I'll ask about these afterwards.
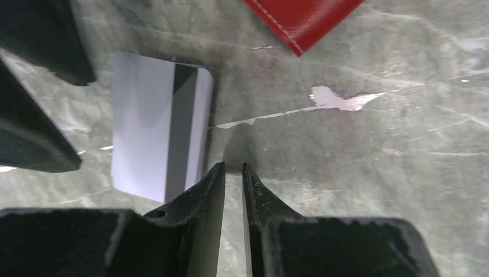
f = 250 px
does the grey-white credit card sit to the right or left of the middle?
Left
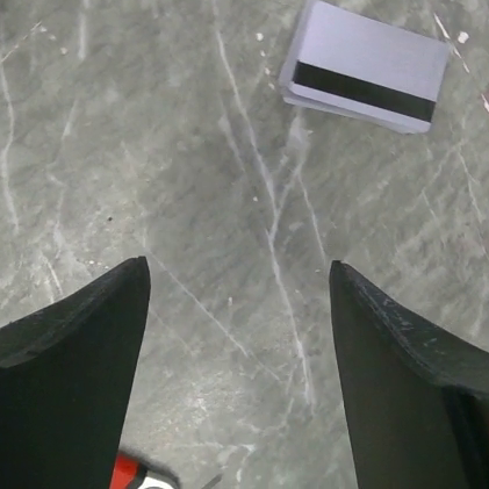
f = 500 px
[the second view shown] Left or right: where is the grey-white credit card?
Right
